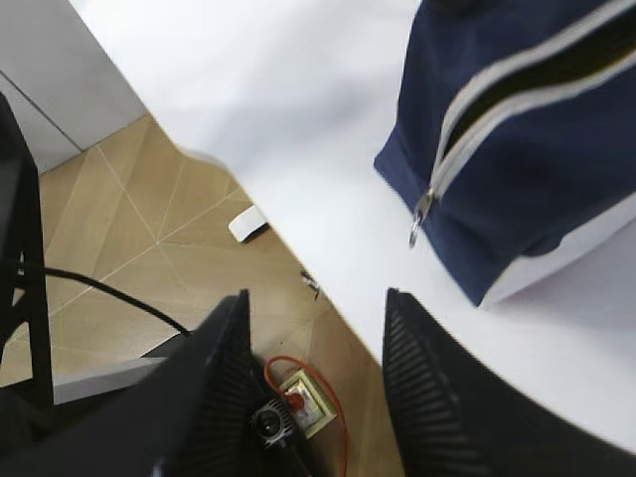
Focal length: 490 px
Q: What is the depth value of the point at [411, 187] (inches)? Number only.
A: 12.5
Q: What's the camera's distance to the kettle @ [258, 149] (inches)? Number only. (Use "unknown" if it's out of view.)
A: unknown
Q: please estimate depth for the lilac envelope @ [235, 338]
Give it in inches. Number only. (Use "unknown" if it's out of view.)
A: unknown
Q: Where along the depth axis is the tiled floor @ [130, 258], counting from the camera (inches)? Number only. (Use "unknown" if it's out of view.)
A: 48.8
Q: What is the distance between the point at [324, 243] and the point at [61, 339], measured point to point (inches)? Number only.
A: 41.3
